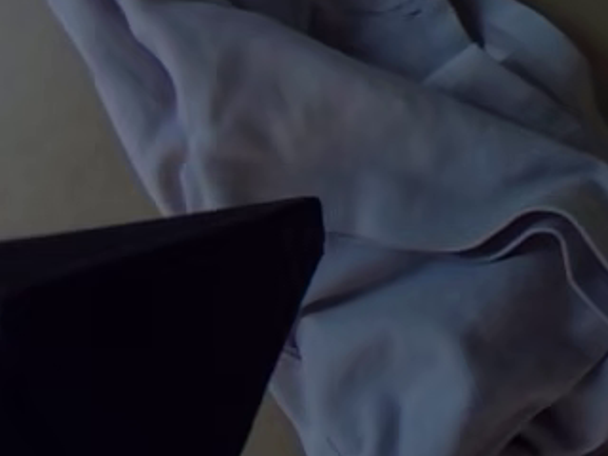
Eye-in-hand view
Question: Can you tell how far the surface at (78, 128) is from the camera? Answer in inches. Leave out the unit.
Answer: 10.6

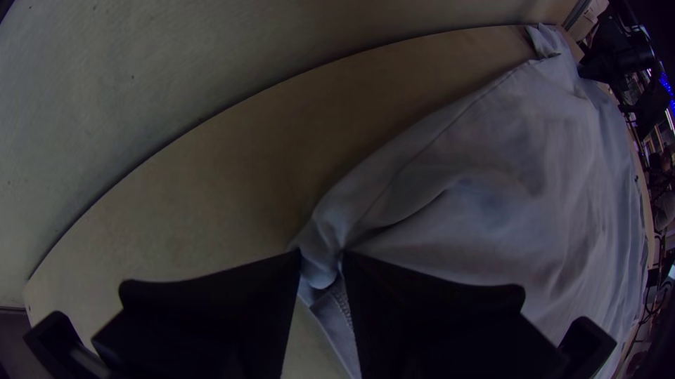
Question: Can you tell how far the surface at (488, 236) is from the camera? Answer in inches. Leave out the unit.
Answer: 4.8

